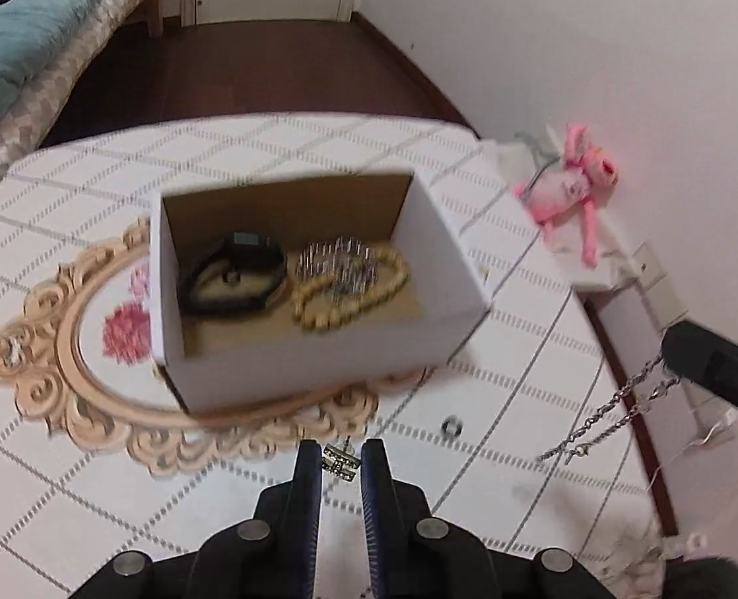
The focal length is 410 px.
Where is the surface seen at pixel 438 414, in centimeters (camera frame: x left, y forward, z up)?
(-4.6, 25.1, -7.3)

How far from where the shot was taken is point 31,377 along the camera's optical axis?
0.198 metres

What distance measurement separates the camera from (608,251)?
0.778 m

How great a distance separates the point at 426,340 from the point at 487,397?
0.249ft

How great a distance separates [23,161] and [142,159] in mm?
165

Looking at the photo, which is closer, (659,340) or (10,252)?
(10,252)

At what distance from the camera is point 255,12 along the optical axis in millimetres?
1737

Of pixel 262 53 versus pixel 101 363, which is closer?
pixel 101 363

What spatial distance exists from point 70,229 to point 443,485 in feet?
1.149

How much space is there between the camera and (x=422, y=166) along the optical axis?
40.4cm

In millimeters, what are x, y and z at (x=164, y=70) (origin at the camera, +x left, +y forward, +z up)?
(797, 1299, 962)

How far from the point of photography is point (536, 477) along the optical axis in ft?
0.785

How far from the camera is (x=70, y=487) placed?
6.67 inches

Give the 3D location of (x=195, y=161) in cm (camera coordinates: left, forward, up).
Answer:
(16.0, 34.3, 13.4)

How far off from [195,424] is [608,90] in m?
0.975

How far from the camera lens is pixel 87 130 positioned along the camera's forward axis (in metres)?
1.009

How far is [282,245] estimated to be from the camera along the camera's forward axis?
290 mm

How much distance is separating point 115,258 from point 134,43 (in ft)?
6.544

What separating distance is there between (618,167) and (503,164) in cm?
27.4

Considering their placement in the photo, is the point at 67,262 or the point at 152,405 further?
the point at 67,262

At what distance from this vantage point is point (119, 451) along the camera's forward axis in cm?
19.1

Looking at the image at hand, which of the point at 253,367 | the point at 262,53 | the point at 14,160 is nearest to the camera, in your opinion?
the point at 253,367

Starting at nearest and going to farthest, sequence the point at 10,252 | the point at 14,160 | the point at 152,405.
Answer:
the point at 152,405 → the point at 10,252 → the point at 14,160
